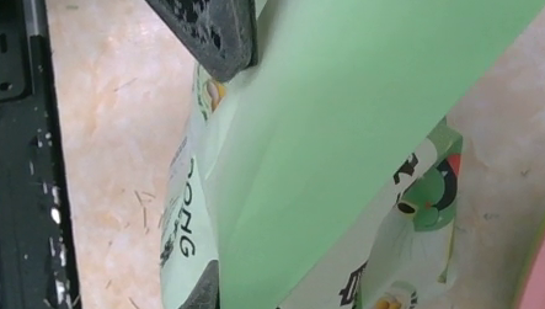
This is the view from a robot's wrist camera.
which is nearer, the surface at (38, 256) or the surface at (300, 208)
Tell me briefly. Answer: Closer: the surface at (300, 208)
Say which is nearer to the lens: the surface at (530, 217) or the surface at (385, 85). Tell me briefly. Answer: That would be the surface at (385, 85).
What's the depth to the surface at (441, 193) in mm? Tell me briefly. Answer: Looks like 270 mm.
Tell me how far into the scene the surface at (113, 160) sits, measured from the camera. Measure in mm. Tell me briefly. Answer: 413 mm from the camera.
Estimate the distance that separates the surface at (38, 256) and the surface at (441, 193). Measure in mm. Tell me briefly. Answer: Straight line: 312 mm.
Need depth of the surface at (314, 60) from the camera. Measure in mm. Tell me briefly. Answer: The surface at (314, 60) sits about 98 mm away.
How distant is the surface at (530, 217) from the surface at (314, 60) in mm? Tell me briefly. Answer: They're about 324 mm apart.
